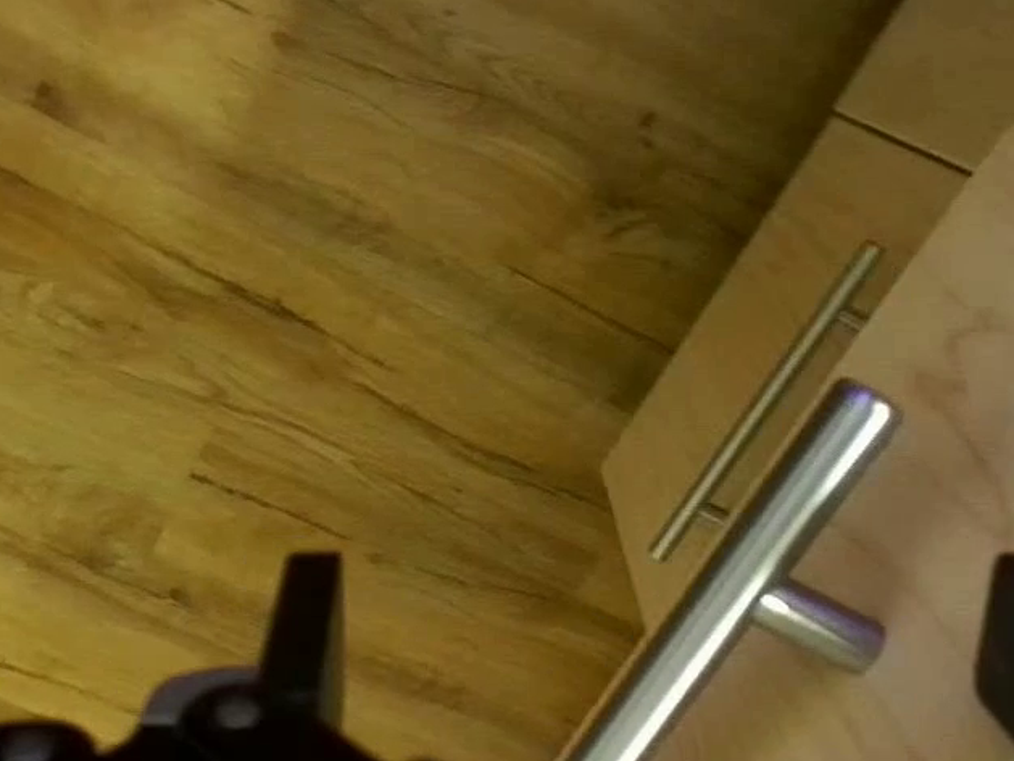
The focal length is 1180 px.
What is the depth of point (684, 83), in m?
0.90
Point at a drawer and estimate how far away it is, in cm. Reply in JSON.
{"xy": [872, 192], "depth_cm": 70.8}
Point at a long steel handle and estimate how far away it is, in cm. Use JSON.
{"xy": [864, 260], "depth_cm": 61.7}
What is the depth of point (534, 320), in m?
0.97
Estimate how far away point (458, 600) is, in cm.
107.7
